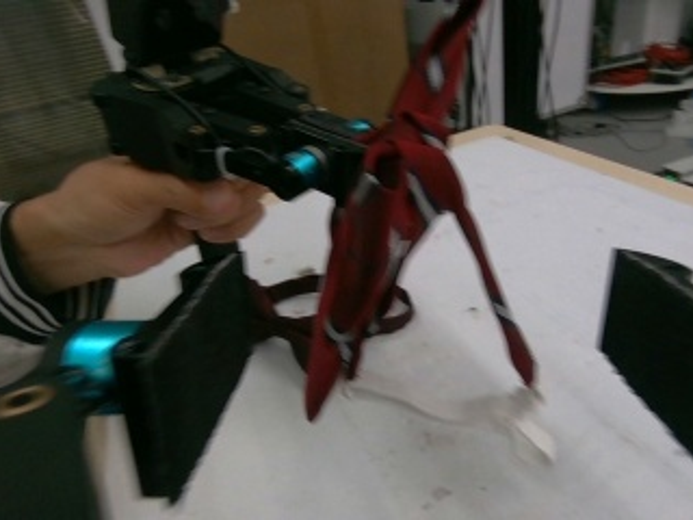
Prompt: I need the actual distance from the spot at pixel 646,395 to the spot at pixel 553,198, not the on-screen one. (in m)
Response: approx. 0.421 m

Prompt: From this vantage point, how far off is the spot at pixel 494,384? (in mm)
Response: approx. 283 mm

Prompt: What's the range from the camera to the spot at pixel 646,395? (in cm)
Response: approx. 8.4 cm

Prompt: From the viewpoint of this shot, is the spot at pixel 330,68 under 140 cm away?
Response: no

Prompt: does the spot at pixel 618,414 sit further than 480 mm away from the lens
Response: no

